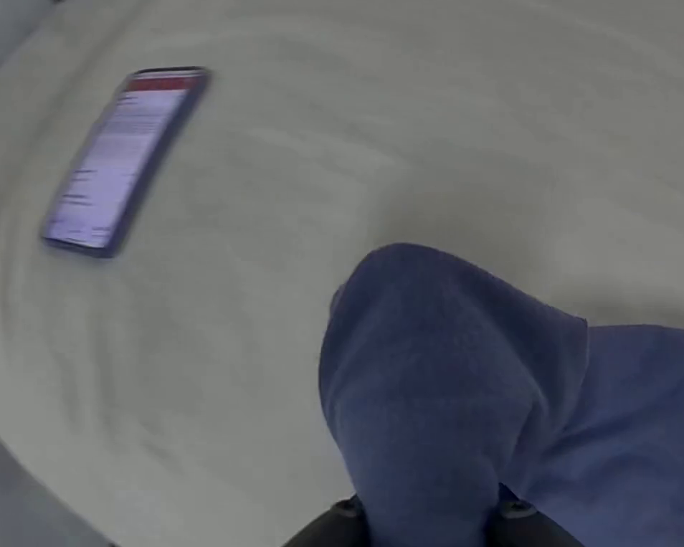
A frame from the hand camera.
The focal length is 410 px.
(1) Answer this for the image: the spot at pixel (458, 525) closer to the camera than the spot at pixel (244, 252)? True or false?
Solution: true
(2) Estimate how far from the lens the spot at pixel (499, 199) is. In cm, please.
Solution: 21.8 cm
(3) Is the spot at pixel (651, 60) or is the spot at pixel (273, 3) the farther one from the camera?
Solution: the spot at pixel (273, 3)
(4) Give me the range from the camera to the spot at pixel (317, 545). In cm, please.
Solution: 7.6 cm
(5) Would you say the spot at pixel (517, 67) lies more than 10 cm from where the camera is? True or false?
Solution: true
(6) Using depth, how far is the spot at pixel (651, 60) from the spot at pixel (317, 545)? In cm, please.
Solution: 39.9 cm
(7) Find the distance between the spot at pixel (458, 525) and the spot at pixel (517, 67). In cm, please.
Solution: 29.5 cm
